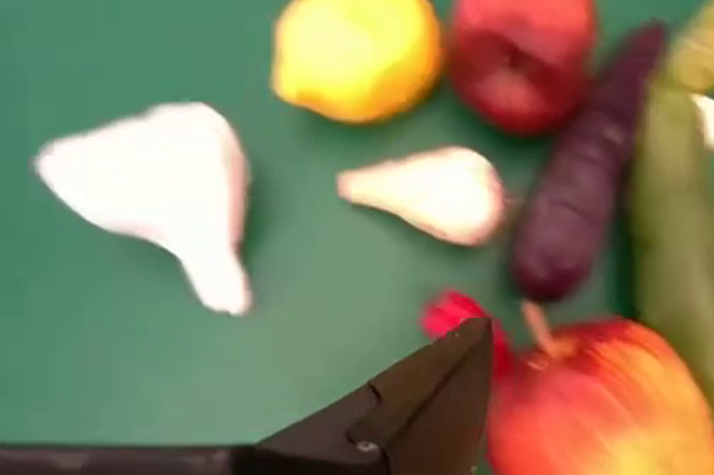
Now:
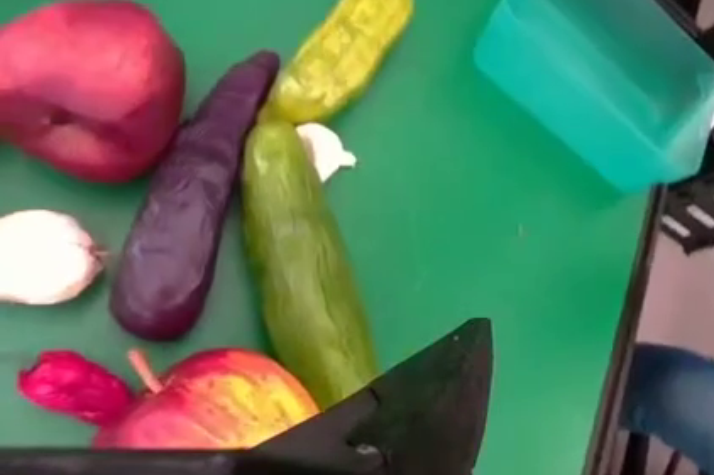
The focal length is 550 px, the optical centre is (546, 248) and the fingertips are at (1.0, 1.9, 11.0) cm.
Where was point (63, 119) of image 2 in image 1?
[514, 59]
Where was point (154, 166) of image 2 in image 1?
[564, 121]
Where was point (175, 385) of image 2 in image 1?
[584, 348]
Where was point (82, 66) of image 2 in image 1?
[537, 8]
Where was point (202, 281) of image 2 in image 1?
[594, 244]
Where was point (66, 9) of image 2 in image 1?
out of view
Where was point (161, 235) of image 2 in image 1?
[568, 190]
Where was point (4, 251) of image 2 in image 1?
[439, 183]
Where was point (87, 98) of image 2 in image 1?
[538, 39]
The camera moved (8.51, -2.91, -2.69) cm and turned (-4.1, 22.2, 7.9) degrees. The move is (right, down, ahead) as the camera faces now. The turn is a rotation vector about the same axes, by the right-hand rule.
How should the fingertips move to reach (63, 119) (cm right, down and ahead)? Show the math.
Same point in image 1: (514, 59)
Lens distortion: small
With the camera's turn undone = (514, 59) rotated by (4.1, -22.2, -7.9) degrees = (245, 11)
Shift in x = 245 − 63 = 182 px
Pixels from centre = 245 − 546 = -301 px
Depth = (focal length × move right − pixels from centre × move ahead) / shift = (550 × 8.51 − (-301) × (-2.69)) / 182 = (4680.5 − 809.69) / 182 = 3870.81 / 182 = 21.3 cm
Right of the camera ≈ -19.0 cm
Down from the camera ≈ -5.1 cm
From the fingertips = (right, down, depth) − fingertips = (-19.0, -5.1, 21.3) − (1.0, 1.9, 11.0) = (-20.0, -7.0, 10.3) cm
Would closing now pinch that exact spot? no
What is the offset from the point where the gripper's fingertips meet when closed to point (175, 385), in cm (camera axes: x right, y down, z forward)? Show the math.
Same point in image 1: (584, 348)
Lens distortion: small
With the camera's turn undone = (584, 348) rotated by (4.1, -22.2, -7.9) degrees = (378, 320)
Shift in x = 378 − 175 = 203 px
Pixels from centre = 378 − 546 = -168 px
Depth = (focal length × move right − pixels from centre × move ahead) / shift = (550 × 8.51 − (-168) × (-2.69)) / 203 = (4680.5 − 451.92) / 203 = 4228.58 / 203 = 20.8 cm
Right of the camera ≈ -14.2 cm
Down from the camera ≈ 5.3 cm
From the fingertips = (right, down, depth) − fingertips = (-14.2, 5.3, 20.8) − (1.0, 1.9, 11.0) = (-15.2, 3.4, 9.8) cm
Would closing now pinch that exact spot? no
